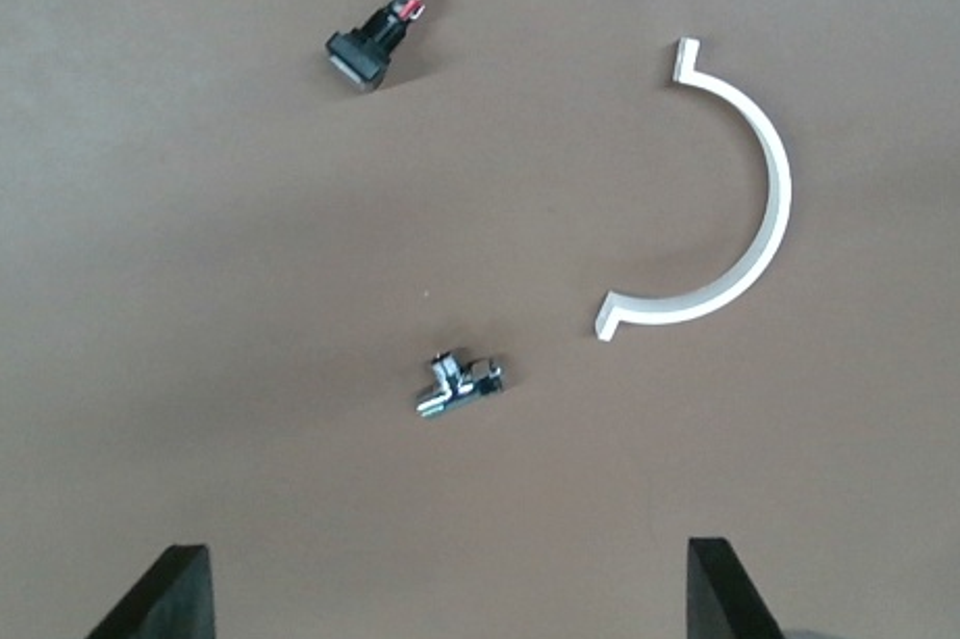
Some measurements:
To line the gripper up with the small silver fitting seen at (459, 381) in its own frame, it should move 20 millimeters to the left and 54 millimeters down.
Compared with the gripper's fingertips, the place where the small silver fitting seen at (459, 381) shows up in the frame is higher.
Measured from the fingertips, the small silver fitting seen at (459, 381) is 370 millimeters away.
